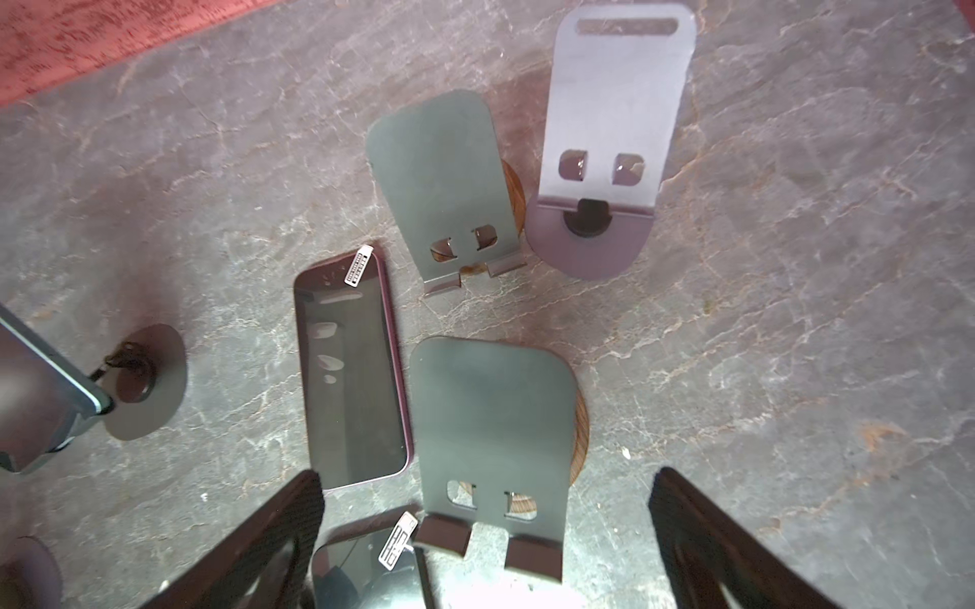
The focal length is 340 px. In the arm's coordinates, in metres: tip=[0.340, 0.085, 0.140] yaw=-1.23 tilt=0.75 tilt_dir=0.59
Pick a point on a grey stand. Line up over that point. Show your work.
Grey stand: at (492, 400)
Going straight down, the gripper lands at: (506, 456)
Gap right in the picture ≈ -0.003 m
Gap up in the picture ≈ 0.022 m
Picture right, in the arm's axes = (cos(yaw), sin(yaw)) = (cos(-1.23), sin(-1.23)) = (0.334, -0.942)
Picture up, in the arm's axes = (-sin(yaw), cos(yaw)) = (0.942, 0.334)
Move = gap right * picture right + gap up * picture up = -0.003 * (0.334, -0.942) + 0.022 * (0.942, 0.334) = (0.020, 0.010) m
New position = tip + move = (0.340, 0.085) + (0.020, 0.010) = (0.360, 0.095) m
Length of the move = sqrt(0.020^2 + 0.010^2) = 0.022 m
Lined up to begin with (within 0.02 m)? 0.022 >= 0.02, so no
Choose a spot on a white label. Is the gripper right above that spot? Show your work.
White label: at (408, 523)
Going straight down, the gripper lands at: (506, 456)
Gap right in the picture ≈ -0.071 m
Gap up in the picture ≈ -0.048 m
Picture right, in the arm's axes = (cos(yaw), sin(yaw)) = (cos(-1.23), sin(-1.23)) = (0.334, -0.942)
Picture up, in the arm's axes = (-sin(yaw), cos(yaw)) = (0.942, 0.334)
Move = gap right * picture right + gap up * picture up = -0.071 * (0.334, -0.942) + (-0.048) * (0.942, 0.334) = (-0.069, 0.051) m
New position = tip + move = (0.340, 0.085) + (-0.069, 0.051) = (0.271, 0.136) m
Length of the move = sqrt((-0.069)^2 + 0.051^2) = 0.086 m
Lined up (within 0.02 m)? 0.086 >= 0.02, so no
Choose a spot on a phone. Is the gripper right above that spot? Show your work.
Phone: at (357, 419)
Going straight down, the gripper lands at: (506, 456)
Gap right in the picture ≈ -0.111 m
Gap up in the picture ≈ 0.008 m
Picture right, in the arm's axes = (cos(yaw), sin(yaw)) = (cos(-1.23), sin(-1.23)) = (0.334, -0.942)
Picture up, in the arm's axes = (-sin(yaw), cos(yaw)) = (0.942, 0.334)
Move = gap right * picture right + gap up * picture up = -0.111 * (0.334, -0.942) + 0.008 * (0.942, 0.334) = (-0.030, 0.107) m
New position = tip + move = (0.340, 0.085) + (-0.030, 0.107) = (0.310, 0.192) m
Length of the move = sqrt((-0.030)^2 + 0.107^2) = 0.111 m
Lined up (within 0.02 m)? 0.111 >= 0.02, so no
